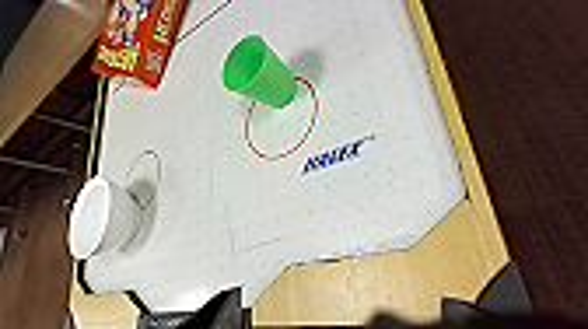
**Question:** How much is the width of the bright green plastic bowl? In centimeters, please. Tell me briefly.
**Answer:** The bright green plastic bowl is roughly 5.4 centimeters across.

**Question:** Measure longest side of the bright green plastic bowl. In centimeters, please. Answer in a sentence.
**Answer:** Lengthwise, the bright green plastic bowl comes in at around 9.7 centimeters.

**Question:** Which is the more distant of the bright green plastic bowl and the red game box? Answer in a sentence.
**Answer:** As for the bright green plastic bowl and the red game box, the farther away is the red game box.

